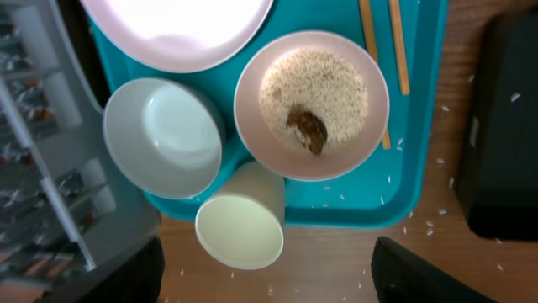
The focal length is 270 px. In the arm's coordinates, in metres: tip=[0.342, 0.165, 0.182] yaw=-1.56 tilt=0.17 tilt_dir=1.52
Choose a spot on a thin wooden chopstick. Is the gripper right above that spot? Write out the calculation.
Thin wooden chopstick: at (366, 16)
Where the gripper would land: (299, 116)
Offset right in the image ~ 0.048 m
Offset up in the image ~ 0.079 m
Image right, in the arm's axes = (cos(yaw), sin(yaw)) = (cos(-1.56), sin(-1.56)) = (0.011, -1.000)
Image up, in the arm's axes = (-sin(yaw), cos(yaw)) = (1.000, 0.011)
Move = offset right * image right + offset up * image up = 0.048 * (0.011, -1.000) + 0.079 * (1.000, 0.011) = (0.080, -0.047) m
New position = tip + move = (0.342, 0.165) + (0.080, -0.047) = (0.422, 0.118) m
Distance to move = sqrt(0.080**2 + (-0.047)**2) = 0.093 m
Lined up (within 0.02 m)? 0.093 >= 0.02, so no
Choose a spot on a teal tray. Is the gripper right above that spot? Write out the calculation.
Teal tray: at (339, 202)
Where the gripper would land: (299, 116)
Offset right in the image ~ 0.046 m
Offset up in the image ~ -0.100 m
Image right, in the arm's axes = (cos(yaw), sin(yaw)) = (cos(-1.56), sin(-1.56)) = (0.011, -1.000)
Image up, in the arm's axes = (-sin(yaw), cos(yaw)) = (1.000, 0.011)
Move = offset right * image right + offset up * image up = 0.046 * (0.011, -1.000) + (-0.100) * (1.000, 0.011) = (-0.099, -0.047) m
New position = tip + move = (0.342, 0.165) + (-0.099, -0.047) = (0.243, 0.118) m
Distance to move = sqrt((-0.099)**2 + (-0.047)**2) = 0.110 m
Lined up (within 0.02 m)? 0.110 >= 0.02, so no
